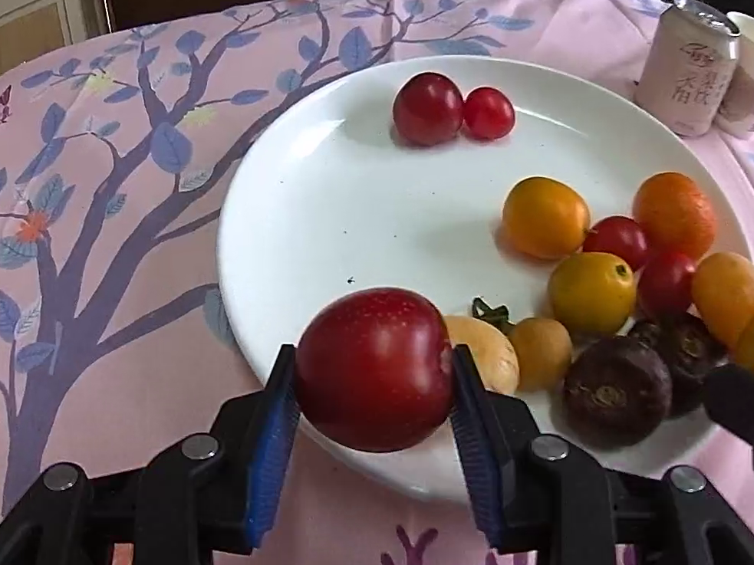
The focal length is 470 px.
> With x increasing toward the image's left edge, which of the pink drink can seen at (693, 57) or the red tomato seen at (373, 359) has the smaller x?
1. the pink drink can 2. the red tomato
1
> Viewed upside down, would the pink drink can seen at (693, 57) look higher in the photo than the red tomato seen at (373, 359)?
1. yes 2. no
2
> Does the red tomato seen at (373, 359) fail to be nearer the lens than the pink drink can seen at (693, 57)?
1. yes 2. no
2
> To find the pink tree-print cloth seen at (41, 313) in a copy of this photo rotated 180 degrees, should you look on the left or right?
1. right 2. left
1
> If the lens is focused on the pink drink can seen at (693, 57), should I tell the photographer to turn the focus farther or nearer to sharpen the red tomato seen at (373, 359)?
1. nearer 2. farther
1
